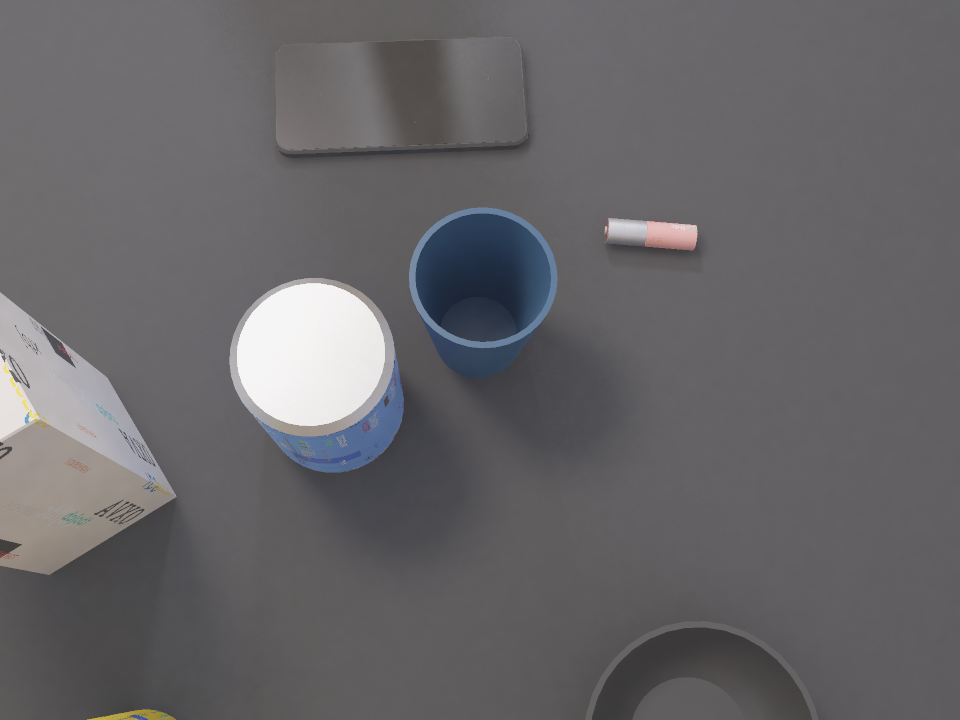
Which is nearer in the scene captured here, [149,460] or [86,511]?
[86,511]

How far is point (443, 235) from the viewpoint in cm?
52.7

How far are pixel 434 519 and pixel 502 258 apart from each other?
0.143 meters

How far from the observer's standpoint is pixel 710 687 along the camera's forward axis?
0.559m

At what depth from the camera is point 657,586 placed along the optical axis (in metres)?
0.575

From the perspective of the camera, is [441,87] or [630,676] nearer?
[630,676]

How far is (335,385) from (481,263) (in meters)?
0.123

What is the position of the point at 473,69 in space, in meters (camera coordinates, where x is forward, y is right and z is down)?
(0.641, -0.004, -0.170)

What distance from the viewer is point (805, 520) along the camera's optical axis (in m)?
0.586

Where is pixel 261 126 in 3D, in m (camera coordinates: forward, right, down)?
(0.637, -0.127, -0.136)

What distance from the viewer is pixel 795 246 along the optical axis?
2.055ft

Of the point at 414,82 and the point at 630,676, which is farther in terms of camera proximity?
the point at 414,82

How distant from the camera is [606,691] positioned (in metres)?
0.537

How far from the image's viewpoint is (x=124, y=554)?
572 millimetres

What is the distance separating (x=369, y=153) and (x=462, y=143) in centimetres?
5.4

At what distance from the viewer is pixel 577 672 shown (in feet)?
1.847

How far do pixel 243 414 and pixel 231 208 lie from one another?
4.74 inches
